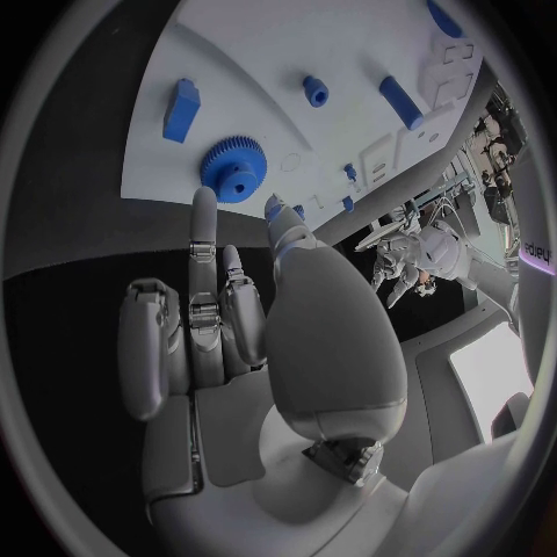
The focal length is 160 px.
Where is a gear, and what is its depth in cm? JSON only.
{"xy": [232, 171], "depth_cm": 11.1}
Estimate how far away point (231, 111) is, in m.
0.083
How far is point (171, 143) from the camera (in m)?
0.081
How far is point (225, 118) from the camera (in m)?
0.086
